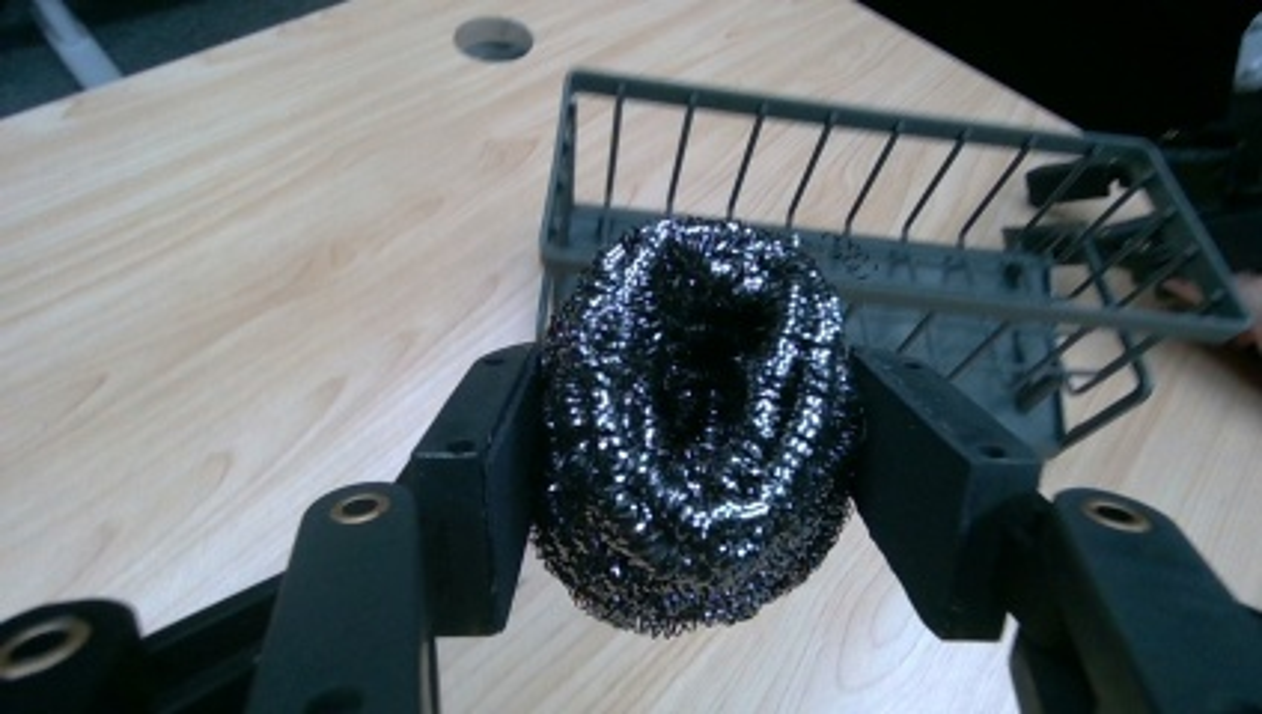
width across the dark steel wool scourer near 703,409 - 4.2 cm
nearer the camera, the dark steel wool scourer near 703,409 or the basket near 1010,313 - the dark steel wool scourer
